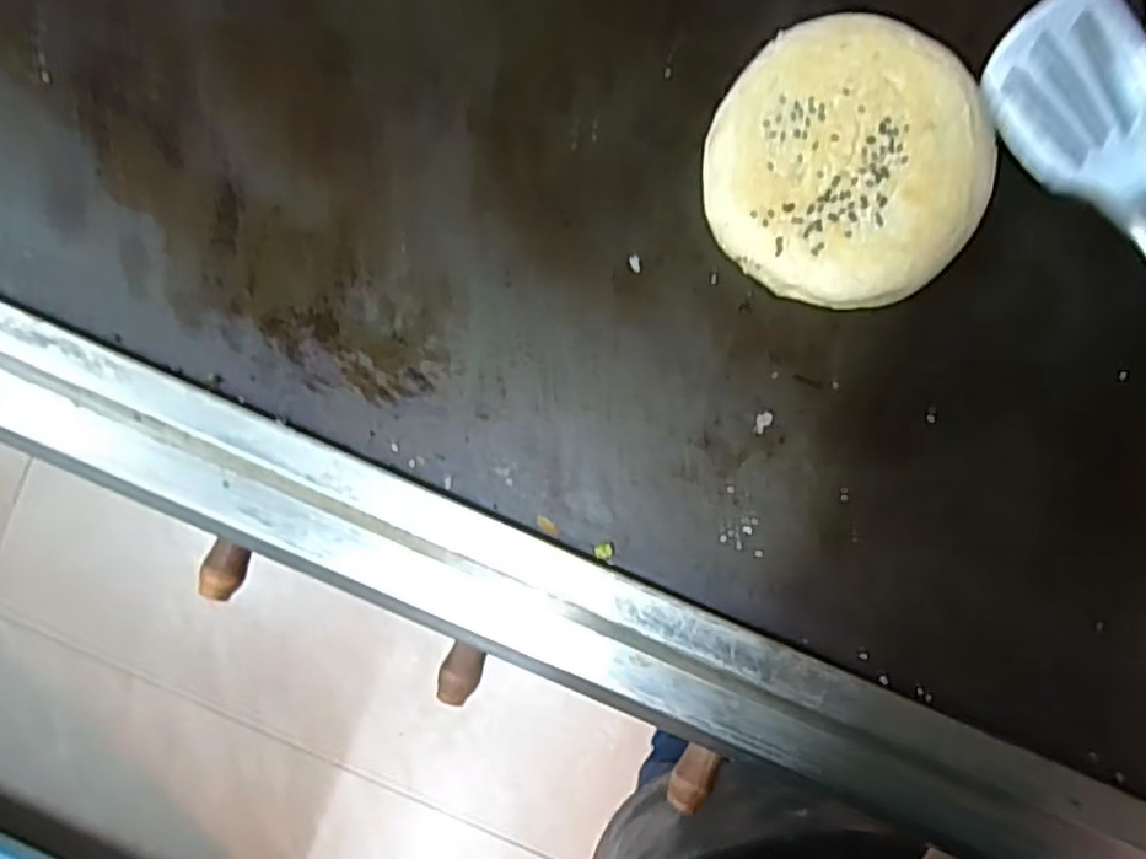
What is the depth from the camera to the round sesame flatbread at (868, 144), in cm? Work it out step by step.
Opposite edges: (850, 13), (850, 311)
Physical span parallel to the image plane ~ 13.2 cm
Span in the image = 311 - 13 = 298 px
Focal length ~ 830 px
Distance from the camera = focal length * physical span / span in the image = 830 * 13.2 / 298 = 36.8 cm
